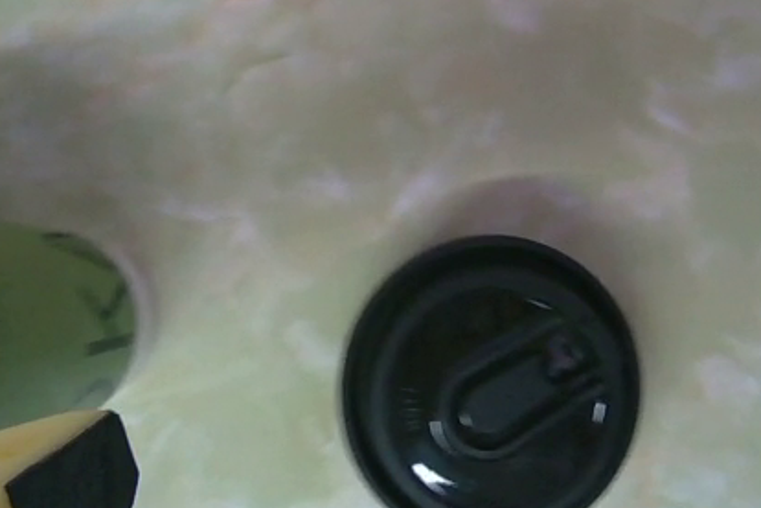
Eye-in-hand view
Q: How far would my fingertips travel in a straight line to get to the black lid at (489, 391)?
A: Measured at the fingertips, my distance to the black lid at (489, 391) is 4.2 inches.
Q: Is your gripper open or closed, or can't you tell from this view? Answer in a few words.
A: Can't tell; only one fingertip shows
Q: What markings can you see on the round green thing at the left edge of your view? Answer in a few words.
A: Short dark strokes
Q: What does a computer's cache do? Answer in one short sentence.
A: It keeps frequently used data close at hand so it can be accessed faster.
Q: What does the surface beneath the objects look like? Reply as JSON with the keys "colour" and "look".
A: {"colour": "pale green and cream with pinkish patches", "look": "marbled"}
